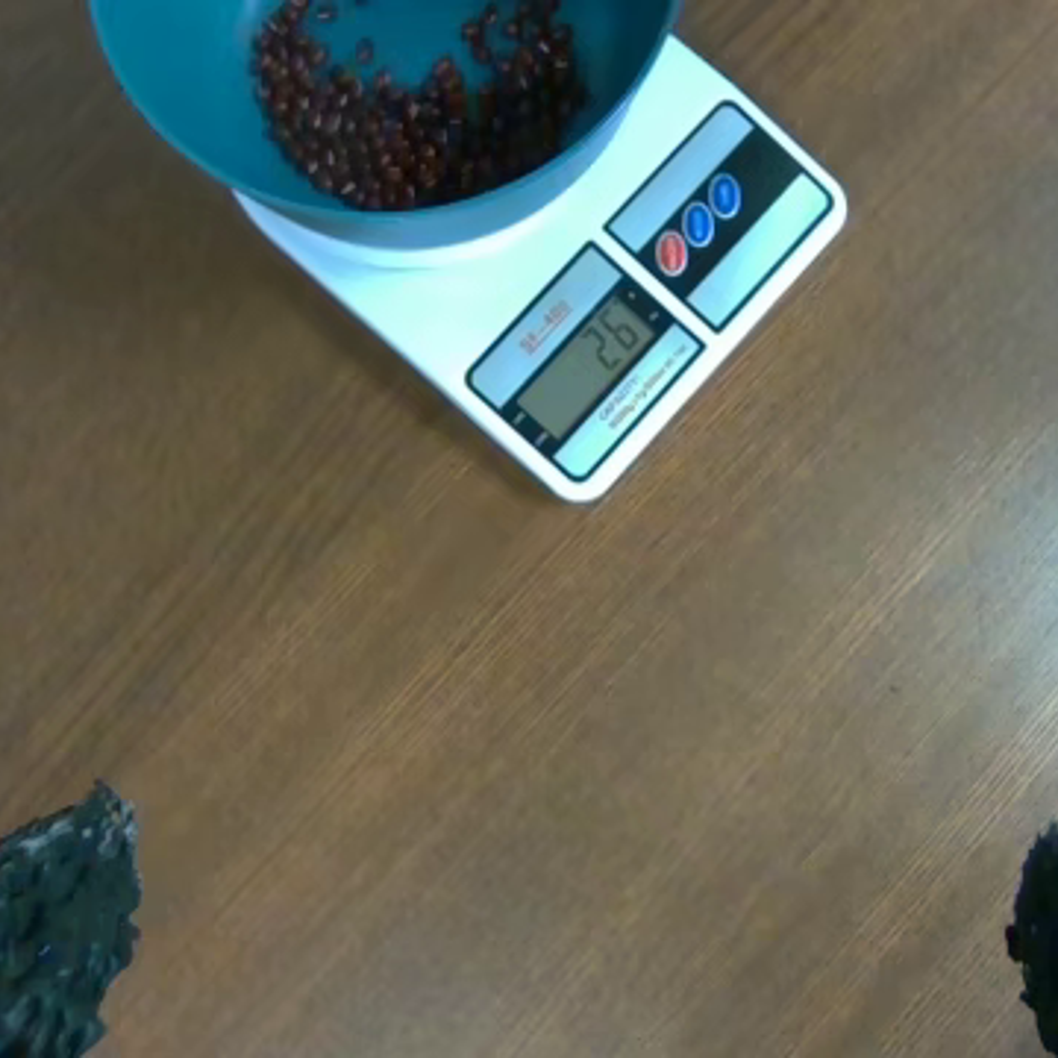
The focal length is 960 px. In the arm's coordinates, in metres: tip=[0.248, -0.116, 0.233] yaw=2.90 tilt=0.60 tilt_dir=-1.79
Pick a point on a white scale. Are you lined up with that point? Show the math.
White scale: pixel (568, 321)
Spot straight below the gripper: (599, 728)
Error right in the image ~ -0.012 m
Error up in the image ~ 0.140 m
Image right, in the arm's axes = (cos(yaw), sin(yaw)) = (cos(2.90), sin(2.90)) = (-0.971, 0.239)
Image up, in the arm's axes = (-sin(yaw), cos(yaw)) = (-0.239, -0.971)
Move = error right * image right + error up * image up = -0.012 * (-0.971, 0.239) + 0.140 * (-0.239, -0.971) = (-0.022, -0.139) m
Target = tip + move = (0.248, -0.116) + (-0.022, -0.139) = (0.226, -0.255) m
Length of the move = sqrt((-0.022)**2 + (-0.139)**2) = 0.141 m
Lined up (within 0.02 m)? 0.141 >= 0.02, so no
